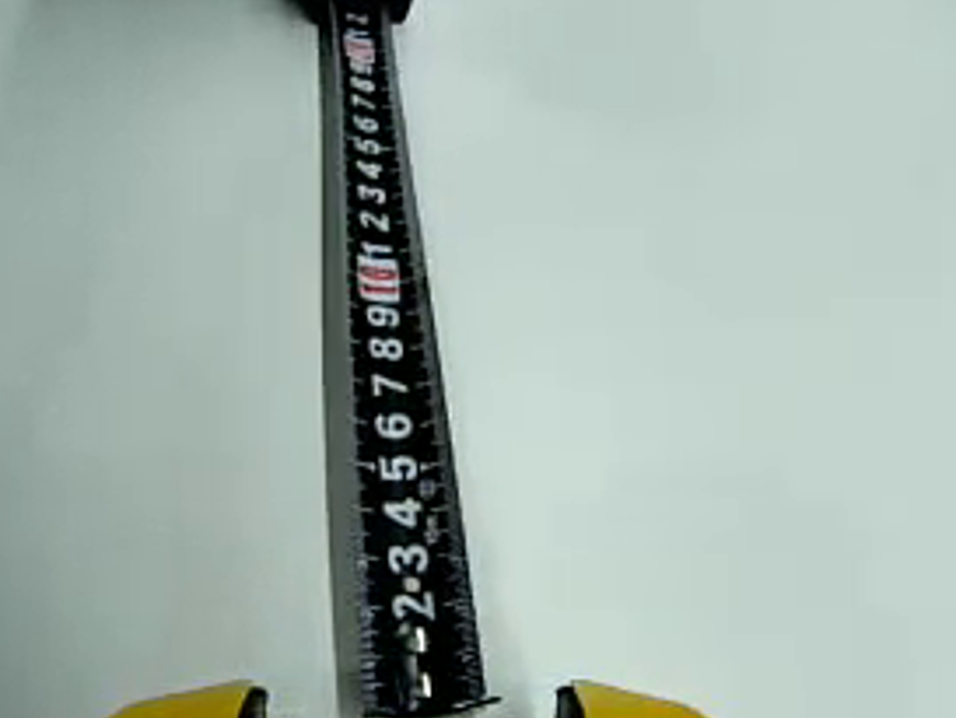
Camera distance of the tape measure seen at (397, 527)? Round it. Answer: 6 inches
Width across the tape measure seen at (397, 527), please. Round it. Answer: 1 inch
